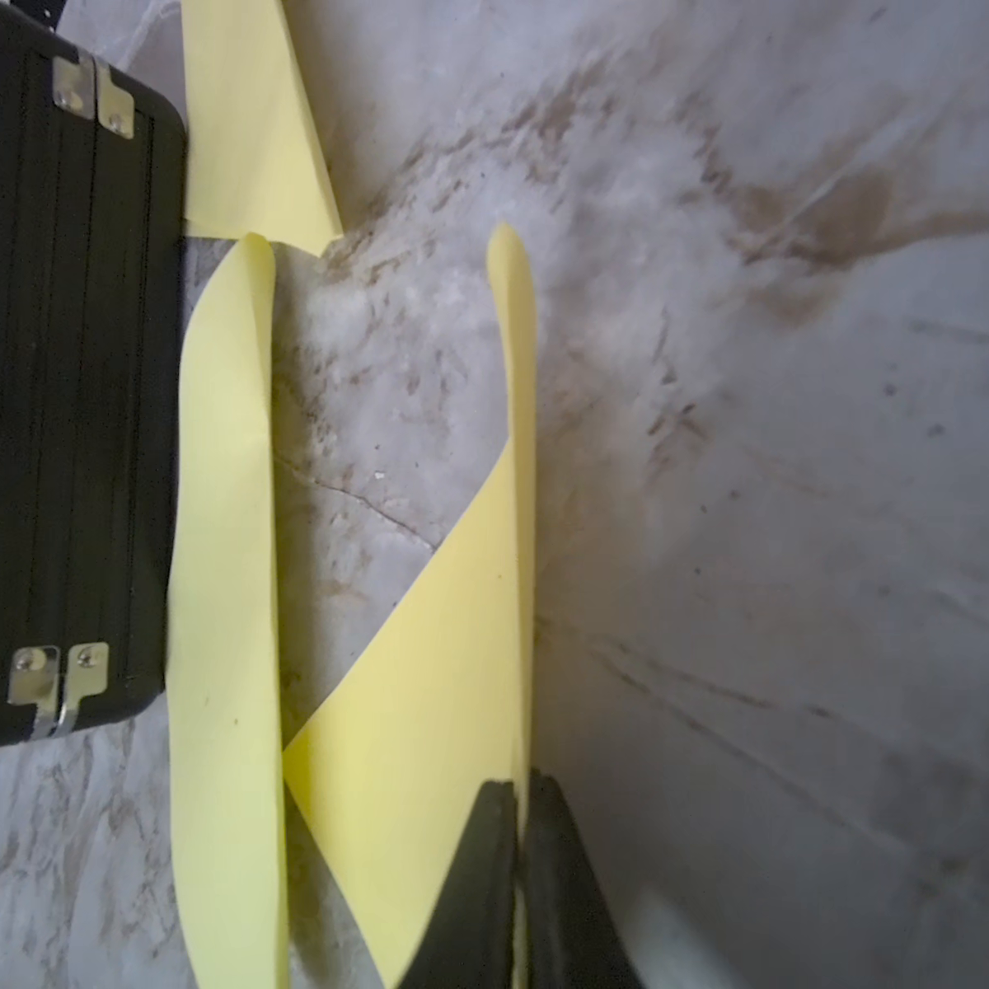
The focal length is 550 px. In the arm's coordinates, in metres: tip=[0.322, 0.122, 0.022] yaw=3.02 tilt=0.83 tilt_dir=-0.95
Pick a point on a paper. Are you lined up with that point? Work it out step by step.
Paper: pixel (424, 685)
Spot straight below the gripper: (556, 788)
Gap right in the image ≈ -0.032 m
Gap up in the image ≈ 0.013 m
Image right, in the arm's axes = (cos(yaw), sin(yaw)) = (cos(3.02), sin(3.02)) = (-0.993, 0.121)
Image up, in the arm's axes = (-sin(yaw), cos(yaw)) = (-0.121, -0.993)
Move = gap right × image right + gap up × image up = -0.032 × (-0.993, 0.121) + 0.013 × (-0.121, -0.993) = (0.030, -0.017) m
New position = tip + move = (0.322, 0.122) + (0.030, -0.017) = (0.352, 0.105) m
Distance to move = √(0.030² + (-0.017)²) = 0.034 m
Lined up (within 0.02 m)? 0.034 ≥ 0.02, so no
